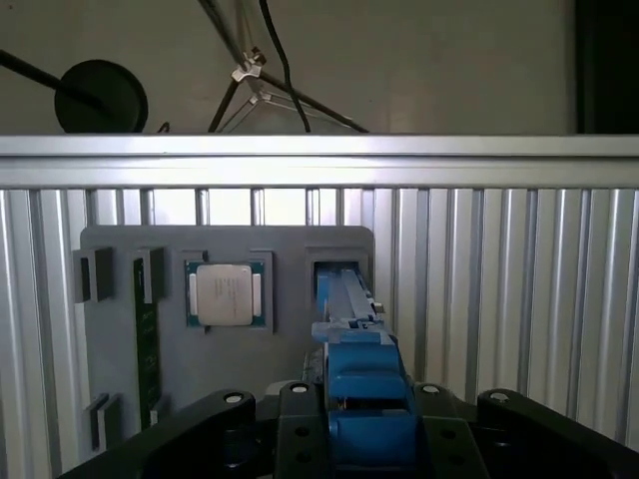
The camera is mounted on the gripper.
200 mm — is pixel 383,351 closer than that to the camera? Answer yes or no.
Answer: Yes
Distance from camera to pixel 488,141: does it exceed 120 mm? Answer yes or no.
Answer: Yes
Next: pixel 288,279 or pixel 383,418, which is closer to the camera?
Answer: Pixel 383,418
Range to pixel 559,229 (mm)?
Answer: 291 mm
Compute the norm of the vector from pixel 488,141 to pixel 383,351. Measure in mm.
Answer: 221 mm
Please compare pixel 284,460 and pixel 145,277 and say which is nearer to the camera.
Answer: Pixel 284,460
